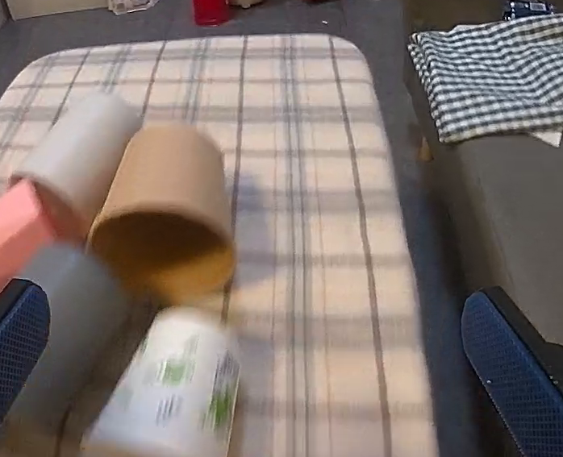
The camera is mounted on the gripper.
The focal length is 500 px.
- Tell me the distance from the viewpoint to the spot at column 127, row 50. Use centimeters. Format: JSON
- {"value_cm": 51.7}
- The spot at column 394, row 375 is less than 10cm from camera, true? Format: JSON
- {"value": false}
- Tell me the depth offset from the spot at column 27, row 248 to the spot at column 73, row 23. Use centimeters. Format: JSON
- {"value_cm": 134.2}
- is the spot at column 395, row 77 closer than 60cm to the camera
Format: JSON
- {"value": false}
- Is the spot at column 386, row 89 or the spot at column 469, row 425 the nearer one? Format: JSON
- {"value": "spot at column 469, row 425"}
